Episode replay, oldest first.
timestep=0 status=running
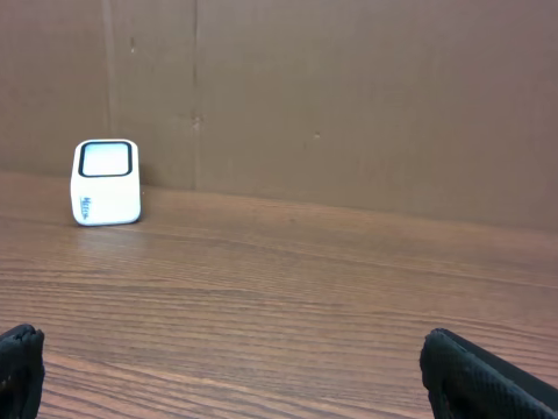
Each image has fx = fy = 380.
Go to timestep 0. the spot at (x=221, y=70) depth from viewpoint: 56.1 centimeters
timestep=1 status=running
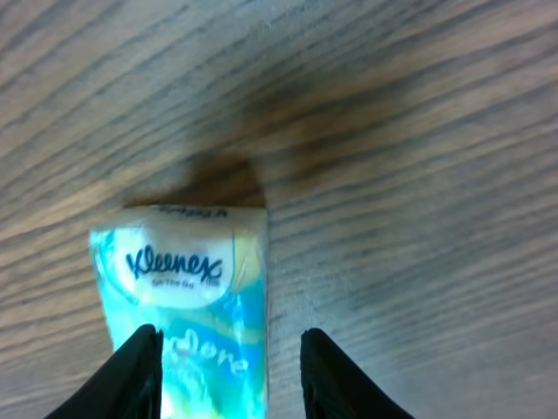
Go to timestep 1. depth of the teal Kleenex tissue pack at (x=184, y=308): 10.3 centimeters
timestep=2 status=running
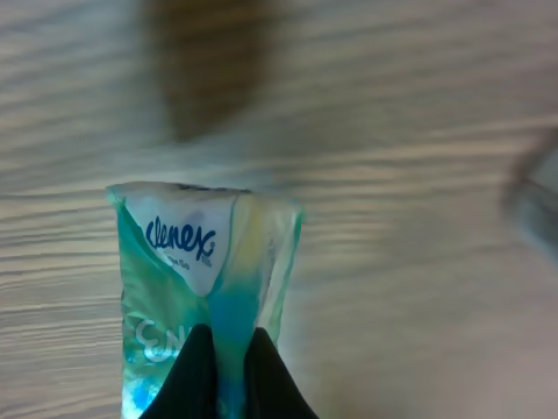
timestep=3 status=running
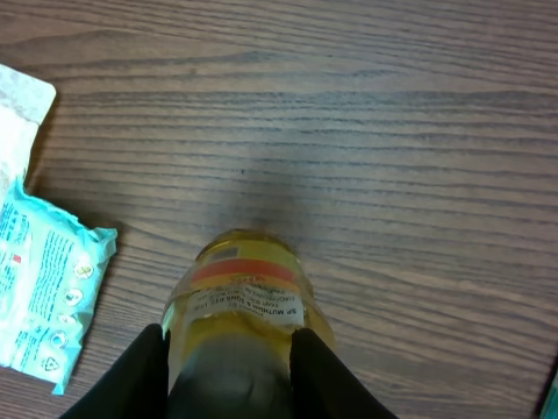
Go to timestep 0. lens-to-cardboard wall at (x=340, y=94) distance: 56.5 centimeters
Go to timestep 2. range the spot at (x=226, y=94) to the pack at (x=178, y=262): 7.5 centimeters
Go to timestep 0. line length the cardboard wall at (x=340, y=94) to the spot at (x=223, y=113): 17.8 centimeters
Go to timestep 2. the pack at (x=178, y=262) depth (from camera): 9.5 centimeters
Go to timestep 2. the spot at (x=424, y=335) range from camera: 25.3 centimeters
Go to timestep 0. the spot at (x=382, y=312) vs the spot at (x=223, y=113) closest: the spot at (x=382, y=312)
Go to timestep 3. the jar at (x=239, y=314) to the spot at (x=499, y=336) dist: 21.1 centimeters
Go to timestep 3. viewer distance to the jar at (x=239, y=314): 10.1 centimeters
